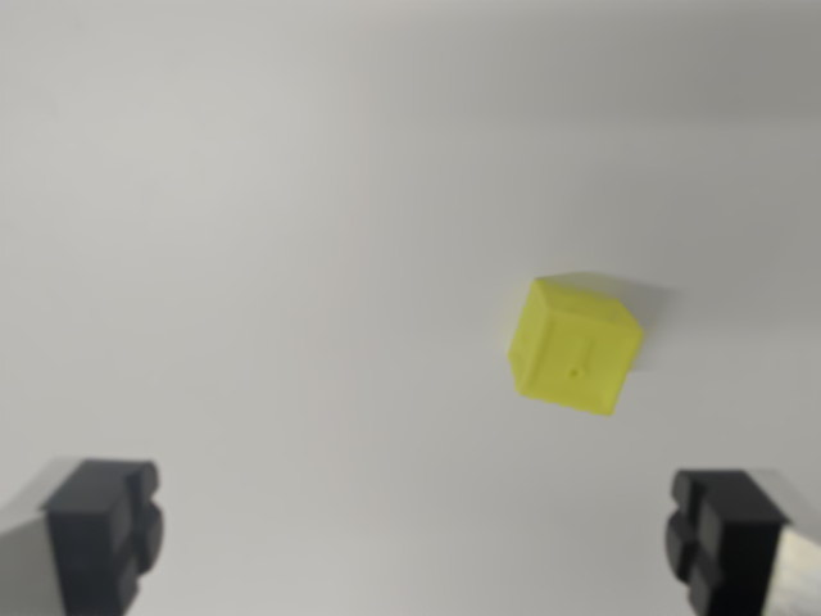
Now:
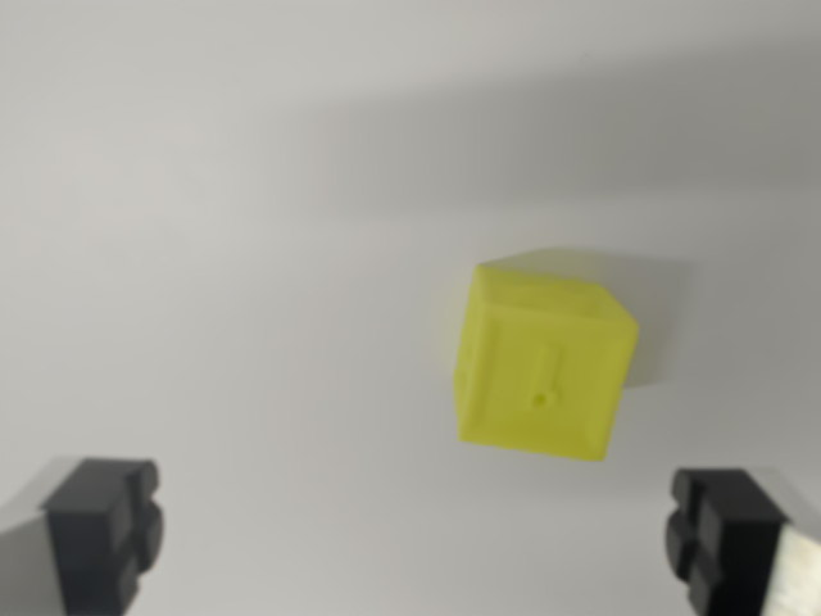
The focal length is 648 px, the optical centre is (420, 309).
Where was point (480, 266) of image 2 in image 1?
[537, 279]
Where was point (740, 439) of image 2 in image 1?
[702, 415]
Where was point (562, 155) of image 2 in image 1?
[602, 211]
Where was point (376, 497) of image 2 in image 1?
[442, 433]
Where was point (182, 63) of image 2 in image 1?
[356, 126]
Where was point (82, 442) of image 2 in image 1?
[242, 375]
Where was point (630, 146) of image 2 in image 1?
[649, 209]
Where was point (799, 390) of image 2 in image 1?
[746, 385]
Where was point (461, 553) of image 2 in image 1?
[496, 479]
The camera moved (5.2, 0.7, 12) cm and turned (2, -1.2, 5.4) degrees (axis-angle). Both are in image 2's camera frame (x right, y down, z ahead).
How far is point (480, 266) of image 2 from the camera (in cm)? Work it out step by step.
Match in image 1: (537, 279)
Lens distortion: small
With the camera's turn undone = (537, 279) rotated by (-2, 1.2, -5.4) degrees = (549, 290)
Disparity in x = 549 - 480 = 69 px
Pixels from centre = 549 - 420 = 129 px
Depth = (focal length * move right - pixels from centre * move ahead) / disparity = (648 * 5.2 - 129 * 12) / 69 = (3369.6 - 1548) / 69 = 1821.6 / 69 = 26.4 cm
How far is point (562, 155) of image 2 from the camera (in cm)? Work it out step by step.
Match in image 1: (602, 211)
Lens distortion: small
With the camera's turn undone = (602, 211) rotated by (-2, 1.2, -5.4) degrees = (607, 216)
Disparity in y = 216 - 155 = 61 px
Pixels from centre = 216 - 309 = -93 px
Depth = (focal length * move down - pixels from centre * move ahead) / disparity = (648 * 0.7 - (-93) * 12) / 61 = (453.6 - (-1116)) / 61 = 1569.6 / 61 = 25.7 cm
